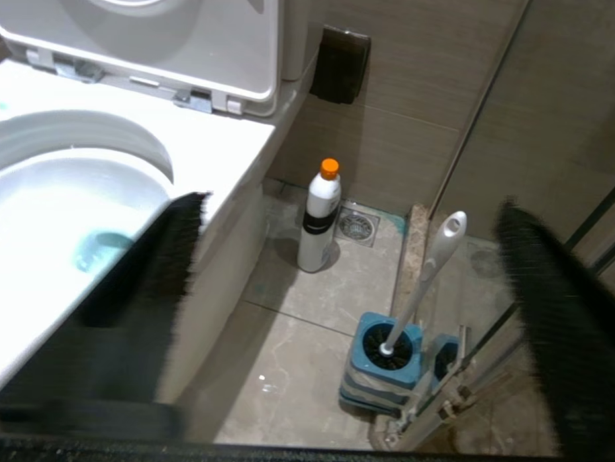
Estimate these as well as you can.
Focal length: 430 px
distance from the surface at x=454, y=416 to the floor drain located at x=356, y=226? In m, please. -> 0.60 meters
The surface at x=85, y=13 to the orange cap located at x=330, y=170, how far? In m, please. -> 0.42 meters
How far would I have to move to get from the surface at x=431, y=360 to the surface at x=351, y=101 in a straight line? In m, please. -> 0.52 meters
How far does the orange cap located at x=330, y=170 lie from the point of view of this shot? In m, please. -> 0.75 meters
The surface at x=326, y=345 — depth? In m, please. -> 0.82 meters
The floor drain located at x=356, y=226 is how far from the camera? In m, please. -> 1.03 meters
